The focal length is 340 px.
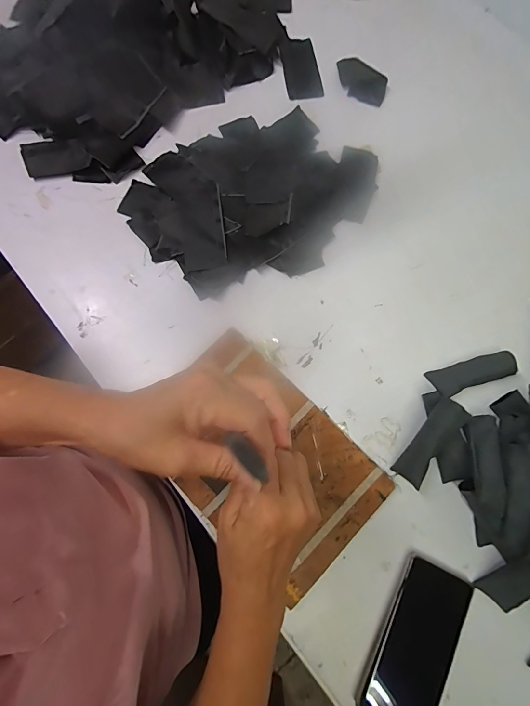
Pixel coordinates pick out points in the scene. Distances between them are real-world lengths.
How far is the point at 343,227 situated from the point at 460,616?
0.484m

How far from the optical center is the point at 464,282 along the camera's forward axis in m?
0.476

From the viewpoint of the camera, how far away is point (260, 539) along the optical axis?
0.226 metres

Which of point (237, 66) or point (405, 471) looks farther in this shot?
point (237, 66)

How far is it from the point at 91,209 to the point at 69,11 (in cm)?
30.1

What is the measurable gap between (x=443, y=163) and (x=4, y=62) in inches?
26.84

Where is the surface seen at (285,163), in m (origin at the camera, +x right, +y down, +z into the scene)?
(0.029, -0.264, 0.478)

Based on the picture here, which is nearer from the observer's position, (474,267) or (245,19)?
(474,267)

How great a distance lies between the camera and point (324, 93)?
541 millimetres

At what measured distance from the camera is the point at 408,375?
435mm

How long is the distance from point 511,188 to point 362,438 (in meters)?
0.445

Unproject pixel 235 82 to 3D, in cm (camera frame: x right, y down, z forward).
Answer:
(-4.6, -42.4, 53.8)

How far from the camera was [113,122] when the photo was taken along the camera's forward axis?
484 millimetres

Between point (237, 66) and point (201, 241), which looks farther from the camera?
point (237, 66)

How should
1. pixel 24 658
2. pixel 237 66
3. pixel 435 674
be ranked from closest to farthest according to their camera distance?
pixel 24 658 < pixel 435 674 < pixel 237 66

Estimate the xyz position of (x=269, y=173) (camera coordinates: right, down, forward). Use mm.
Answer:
(6, -244, 466)

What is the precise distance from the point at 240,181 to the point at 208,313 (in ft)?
0.596

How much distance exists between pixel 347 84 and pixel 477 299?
1.309 ft

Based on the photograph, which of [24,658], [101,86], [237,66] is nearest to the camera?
[24,658]

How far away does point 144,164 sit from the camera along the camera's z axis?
502 millimetres

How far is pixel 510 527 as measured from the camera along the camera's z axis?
35.5 centimetres

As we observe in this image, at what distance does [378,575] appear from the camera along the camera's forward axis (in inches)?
15.13

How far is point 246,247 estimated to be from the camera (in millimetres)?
457
